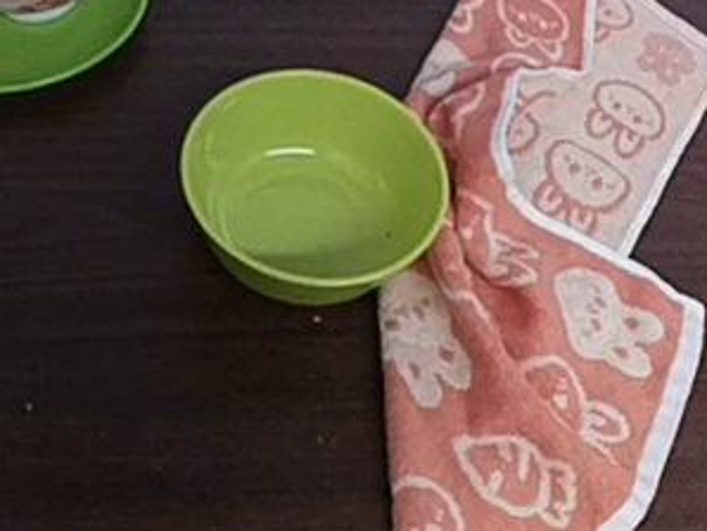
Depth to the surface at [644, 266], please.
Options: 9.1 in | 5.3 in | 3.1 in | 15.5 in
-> 15.5 in
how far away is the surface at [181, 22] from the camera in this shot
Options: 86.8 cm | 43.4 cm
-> 43.4 cm
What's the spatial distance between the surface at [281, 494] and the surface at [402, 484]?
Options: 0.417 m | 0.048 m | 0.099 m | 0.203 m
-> 0.048 m
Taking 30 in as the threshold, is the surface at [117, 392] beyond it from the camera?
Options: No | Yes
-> No
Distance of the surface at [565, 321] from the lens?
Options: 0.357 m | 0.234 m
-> 0.357 m
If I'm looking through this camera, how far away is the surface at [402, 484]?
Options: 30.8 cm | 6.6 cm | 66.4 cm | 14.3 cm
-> 30.8 cm
